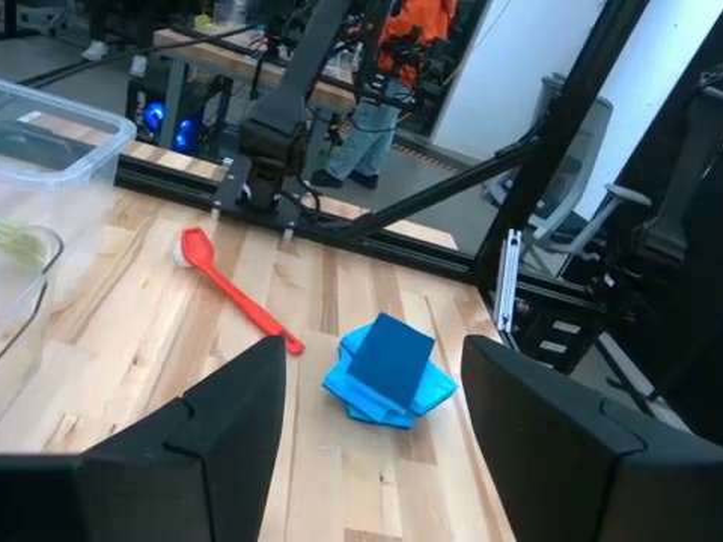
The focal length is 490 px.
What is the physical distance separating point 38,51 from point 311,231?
4.051 metres

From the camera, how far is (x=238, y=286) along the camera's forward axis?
0.557m

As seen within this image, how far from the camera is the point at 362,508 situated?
1.204 feet

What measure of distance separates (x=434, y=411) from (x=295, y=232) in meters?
0.337

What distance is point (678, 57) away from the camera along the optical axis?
273.7cm

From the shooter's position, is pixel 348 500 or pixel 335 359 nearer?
pixel 348 500

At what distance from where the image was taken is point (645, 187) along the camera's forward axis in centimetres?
254.4

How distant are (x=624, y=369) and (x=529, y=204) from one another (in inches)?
86.21

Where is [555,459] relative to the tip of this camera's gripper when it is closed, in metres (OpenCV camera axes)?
(0.025, 0.007, -0.038)

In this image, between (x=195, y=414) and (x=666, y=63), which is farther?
(x=666, y=63)

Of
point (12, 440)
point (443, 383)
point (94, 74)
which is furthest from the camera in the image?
point (94, 74)

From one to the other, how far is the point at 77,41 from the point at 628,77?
4.145 m

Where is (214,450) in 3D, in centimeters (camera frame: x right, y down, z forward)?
(-1.8, 2.3, 6.0)

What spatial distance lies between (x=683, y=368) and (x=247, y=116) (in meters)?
2.355

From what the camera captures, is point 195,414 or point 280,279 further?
point 280,279

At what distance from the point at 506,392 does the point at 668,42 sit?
11.441 ft

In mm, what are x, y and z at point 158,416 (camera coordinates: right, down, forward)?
(-28, 20, 66)

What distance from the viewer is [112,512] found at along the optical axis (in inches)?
1.46

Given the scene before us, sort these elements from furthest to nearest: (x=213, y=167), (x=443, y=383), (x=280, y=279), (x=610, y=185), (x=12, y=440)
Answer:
(x=610, y=185), (x=213, y=167), (x=280, y=279), (x=443, y=383), (x=12, y=440)

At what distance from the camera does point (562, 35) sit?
371.5 centimetres

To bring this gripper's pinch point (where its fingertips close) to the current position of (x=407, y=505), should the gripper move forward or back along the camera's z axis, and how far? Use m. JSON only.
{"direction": "forward", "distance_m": 0.274}

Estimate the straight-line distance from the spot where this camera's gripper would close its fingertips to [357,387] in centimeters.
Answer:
33.1

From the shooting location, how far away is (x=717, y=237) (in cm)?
218.8

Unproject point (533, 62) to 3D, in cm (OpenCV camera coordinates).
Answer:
(131.3, -159.6, 381.1)

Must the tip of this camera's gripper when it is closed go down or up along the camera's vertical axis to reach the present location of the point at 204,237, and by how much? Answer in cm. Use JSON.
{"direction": "up", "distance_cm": 5.9}

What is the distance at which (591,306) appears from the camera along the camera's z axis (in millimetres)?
810

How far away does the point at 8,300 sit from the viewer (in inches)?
15.27
